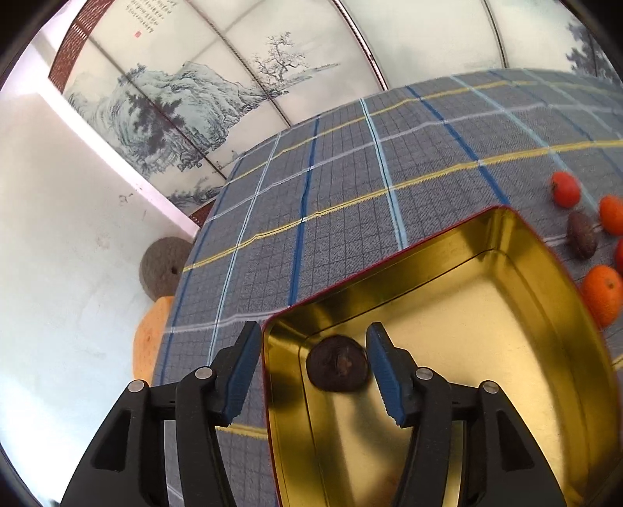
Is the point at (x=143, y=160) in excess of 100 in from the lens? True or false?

false

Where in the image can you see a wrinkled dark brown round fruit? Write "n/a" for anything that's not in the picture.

(x=337, y=367)

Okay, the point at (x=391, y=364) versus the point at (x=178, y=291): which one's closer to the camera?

point at (x=391, y=364)

